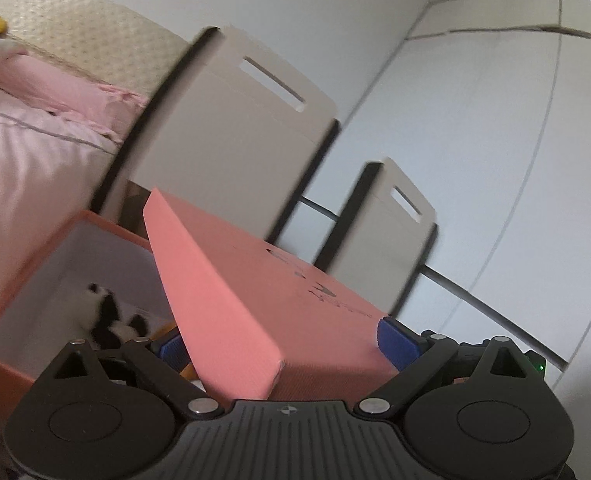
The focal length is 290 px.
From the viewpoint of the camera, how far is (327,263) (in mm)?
619

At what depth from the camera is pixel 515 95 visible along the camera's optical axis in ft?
2.456

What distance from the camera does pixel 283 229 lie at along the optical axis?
56.3 cm

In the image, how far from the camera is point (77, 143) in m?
0.393

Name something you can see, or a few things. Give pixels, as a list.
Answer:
- pink lid (253, 294)

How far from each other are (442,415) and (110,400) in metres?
0.079

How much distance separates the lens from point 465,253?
28.52 inches

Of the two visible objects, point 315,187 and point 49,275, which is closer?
point 49,275

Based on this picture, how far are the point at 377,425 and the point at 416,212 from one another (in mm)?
796

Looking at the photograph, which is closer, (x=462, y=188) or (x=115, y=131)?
(x=115, y=131)

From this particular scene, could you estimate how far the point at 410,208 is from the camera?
2.458 ft

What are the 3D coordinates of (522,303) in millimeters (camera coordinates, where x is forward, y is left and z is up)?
(538, -558, -147)

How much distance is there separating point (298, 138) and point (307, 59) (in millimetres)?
1083

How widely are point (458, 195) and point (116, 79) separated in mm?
1334

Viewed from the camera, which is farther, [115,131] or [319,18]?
[319,18]

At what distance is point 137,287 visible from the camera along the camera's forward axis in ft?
1.347

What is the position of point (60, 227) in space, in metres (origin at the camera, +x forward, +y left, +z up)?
(0.251, 0.266, 0.018)

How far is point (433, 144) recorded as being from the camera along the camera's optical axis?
3.246ft
